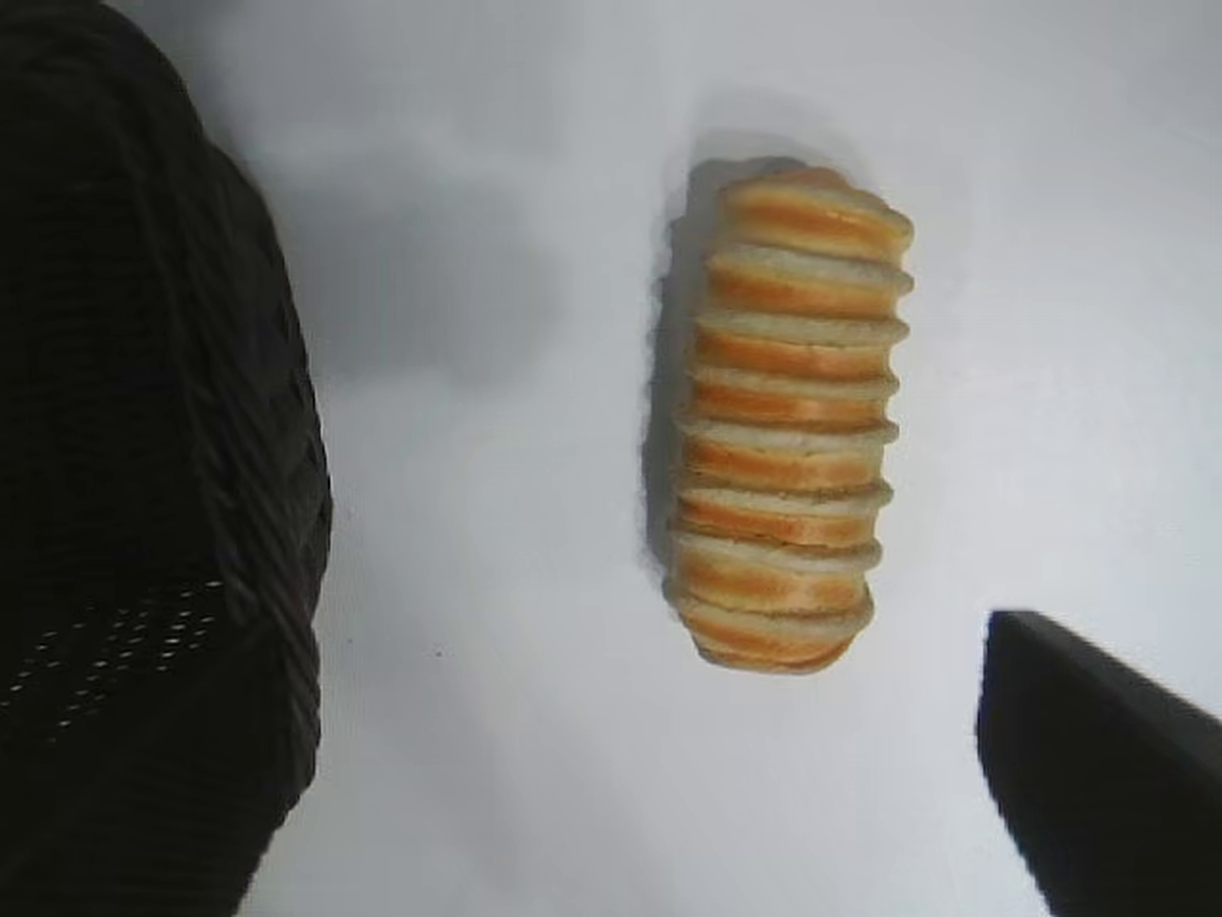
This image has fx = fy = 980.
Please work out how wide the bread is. Probably around 58 mm.
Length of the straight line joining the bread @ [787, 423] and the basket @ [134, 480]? Just about 194 mm.
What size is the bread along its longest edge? Roughly 139 mm at its longest.
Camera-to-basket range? Around 296 mm.
